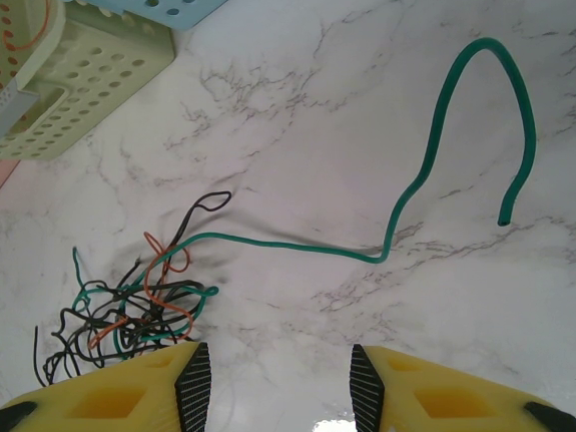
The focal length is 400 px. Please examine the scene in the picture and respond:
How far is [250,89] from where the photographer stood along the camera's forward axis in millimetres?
236

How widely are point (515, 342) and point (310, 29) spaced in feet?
0.587

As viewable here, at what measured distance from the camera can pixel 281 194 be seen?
8.90 inches

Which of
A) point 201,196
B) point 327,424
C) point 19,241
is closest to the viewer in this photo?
point 327,424

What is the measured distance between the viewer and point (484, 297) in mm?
168

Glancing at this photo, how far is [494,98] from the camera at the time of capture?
0.536 feet

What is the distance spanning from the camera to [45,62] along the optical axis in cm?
21.4

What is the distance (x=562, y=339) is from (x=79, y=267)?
1.180 ft

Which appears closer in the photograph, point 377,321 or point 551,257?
point 551,257

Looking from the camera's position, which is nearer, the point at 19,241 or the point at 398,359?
the point at 398,359

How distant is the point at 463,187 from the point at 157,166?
208 mm

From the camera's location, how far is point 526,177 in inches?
6.23

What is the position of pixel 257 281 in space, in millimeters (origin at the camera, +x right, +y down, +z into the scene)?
(-18, 39, 238)

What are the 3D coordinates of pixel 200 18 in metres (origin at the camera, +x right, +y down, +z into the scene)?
(-0.056, -0.127, 0.250)

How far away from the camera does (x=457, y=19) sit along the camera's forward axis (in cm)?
17.0

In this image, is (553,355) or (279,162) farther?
(279,162)

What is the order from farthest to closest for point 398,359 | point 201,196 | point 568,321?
point 201,196 > point 568,321 > point 398,359

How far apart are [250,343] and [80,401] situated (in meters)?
0.183

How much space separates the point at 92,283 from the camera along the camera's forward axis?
13.50 inches

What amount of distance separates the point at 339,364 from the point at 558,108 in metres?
0.152

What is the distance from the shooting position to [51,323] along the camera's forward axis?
39.2cm

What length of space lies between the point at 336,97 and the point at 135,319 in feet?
0.688

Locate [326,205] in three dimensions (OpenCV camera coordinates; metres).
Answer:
(0.020, -0.005, 0.210)
